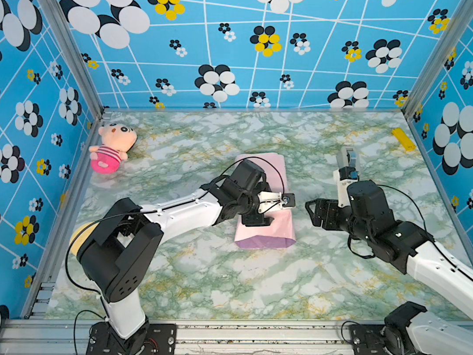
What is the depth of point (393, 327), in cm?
66.2
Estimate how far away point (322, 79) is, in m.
1.17
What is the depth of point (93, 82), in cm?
117.1
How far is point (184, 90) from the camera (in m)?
1.21
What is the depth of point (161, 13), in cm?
97.8
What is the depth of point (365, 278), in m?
0.84
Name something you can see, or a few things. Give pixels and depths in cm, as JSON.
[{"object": "pink plush doll toy", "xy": [116, 140], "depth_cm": 105.6}, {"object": "yellow tape piece", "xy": [406, 142], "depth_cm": 111.6}]
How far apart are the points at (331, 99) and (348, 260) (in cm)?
60.5
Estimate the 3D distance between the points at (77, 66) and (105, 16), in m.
0.21
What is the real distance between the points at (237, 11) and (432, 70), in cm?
68.0
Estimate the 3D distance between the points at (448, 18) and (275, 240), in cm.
83.8
